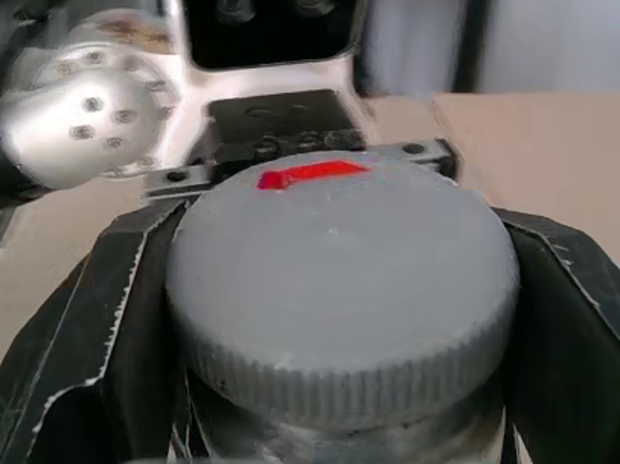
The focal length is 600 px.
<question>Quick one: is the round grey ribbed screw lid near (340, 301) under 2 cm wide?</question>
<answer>no</answer>
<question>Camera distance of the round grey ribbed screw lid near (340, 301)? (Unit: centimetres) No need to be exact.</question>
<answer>7</answer>
